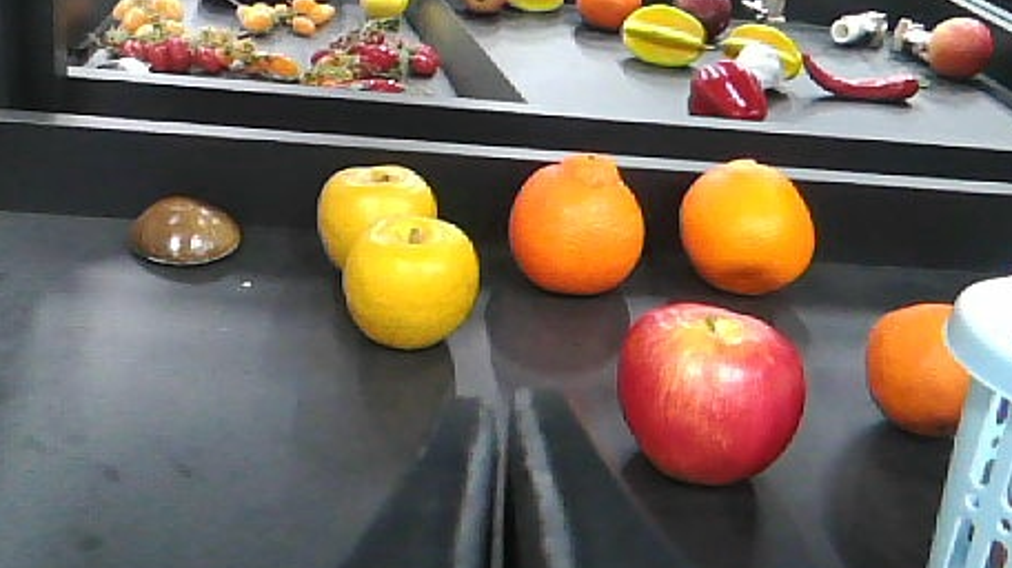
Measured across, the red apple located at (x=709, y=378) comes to 9.5 centimetres.
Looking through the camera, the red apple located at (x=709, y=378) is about 55.1 centimetres away.
